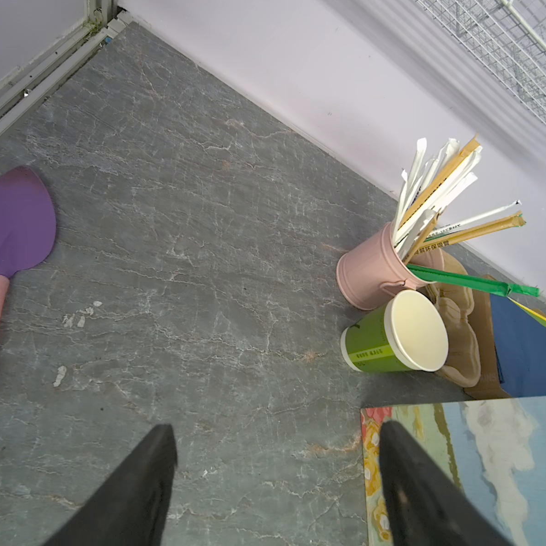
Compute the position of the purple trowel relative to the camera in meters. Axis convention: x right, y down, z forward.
(-0.256, -0.034, 0.300)
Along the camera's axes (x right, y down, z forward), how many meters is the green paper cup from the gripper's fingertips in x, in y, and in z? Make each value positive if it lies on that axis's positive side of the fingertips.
(0.136, 0.024, 0.243)
